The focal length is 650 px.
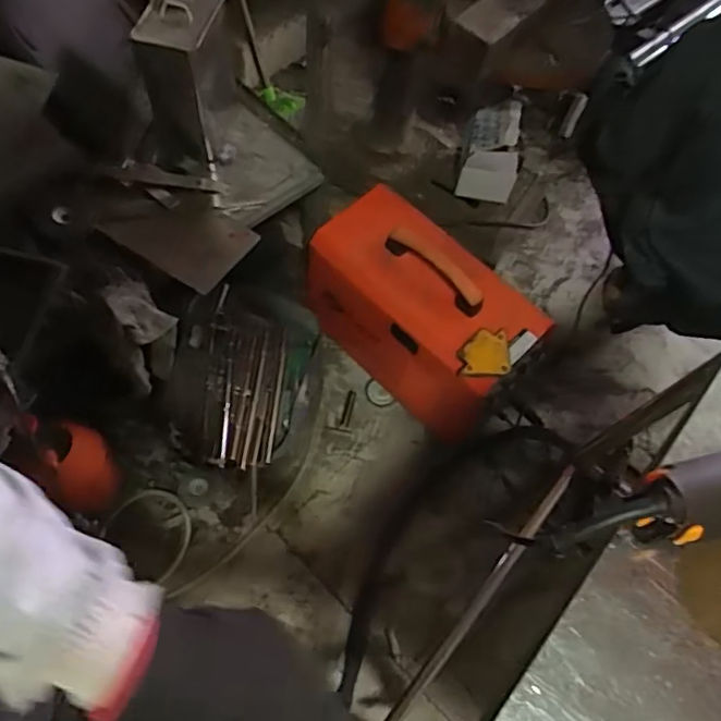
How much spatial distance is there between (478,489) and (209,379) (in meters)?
0.583

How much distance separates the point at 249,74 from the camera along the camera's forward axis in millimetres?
1948

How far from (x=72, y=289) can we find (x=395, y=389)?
0.653 meters

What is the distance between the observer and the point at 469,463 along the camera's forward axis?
1.347 metres

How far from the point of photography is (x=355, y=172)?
65.63 inches

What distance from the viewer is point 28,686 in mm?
321

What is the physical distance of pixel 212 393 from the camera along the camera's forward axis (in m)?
1.220

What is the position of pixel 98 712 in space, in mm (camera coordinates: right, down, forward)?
(-127, 171, 314)

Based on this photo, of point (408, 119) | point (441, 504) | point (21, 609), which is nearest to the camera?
point (21, 609)

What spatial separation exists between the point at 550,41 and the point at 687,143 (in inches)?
12.75

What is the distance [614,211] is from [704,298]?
0.264 metres

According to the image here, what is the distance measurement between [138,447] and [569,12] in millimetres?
1196

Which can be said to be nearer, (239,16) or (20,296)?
(20,296)

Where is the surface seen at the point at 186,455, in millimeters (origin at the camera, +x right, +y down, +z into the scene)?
(-318, 174, 1185)

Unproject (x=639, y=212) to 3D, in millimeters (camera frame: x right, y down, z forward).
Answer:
(573, -303, 1329)

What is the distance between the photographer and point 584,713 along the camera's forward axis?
40.8 centimetres

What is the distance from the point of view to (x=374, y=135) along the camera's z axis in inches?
66.03

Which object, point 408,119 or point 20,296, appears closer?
point 20,296

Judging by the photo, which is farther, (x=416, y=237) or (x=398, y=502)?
(x=398, y=502)

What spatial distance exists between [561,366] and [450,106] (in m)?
0.822

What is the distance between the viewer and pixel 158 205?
3.774ft

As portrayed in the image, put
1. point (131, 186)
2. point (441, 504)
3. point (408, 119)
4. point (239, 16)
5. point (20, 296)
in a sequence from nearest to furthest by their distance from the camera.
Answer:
point (20, 296)
point (131, 186)
point (441, 504)
point (408, 119)
point (239, 16)

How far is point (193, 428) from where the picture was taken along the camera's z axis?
1187 millimetres
